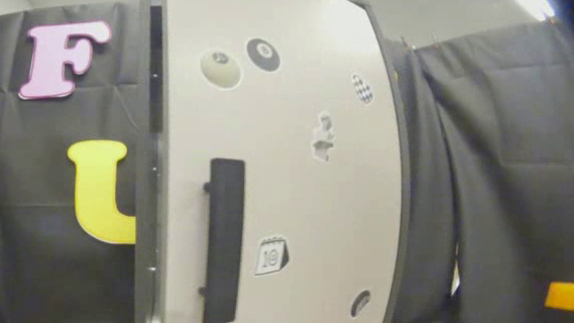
1. What's the depth of pixel (151, 306) in this frame?
Options: 215 millimeters | 359 millimeters
359 millimeters
2. Pick the nearer of pixel (383, 313) and pixel (27, 268).
Options: pixel (27, 268) | pixel (383, 313)
pixel (383, 313)
3. Any idea how far pixel (37, 282) is from pixel (151, 306)?
Options: 565 millimeters | 1030 millimeters | 1876 millimeters | 310 millimeters
565 millimeters
4. what depth is pixel (26, 154) at
Options: 671 millimeters | 394 millimeters
671 millimeters
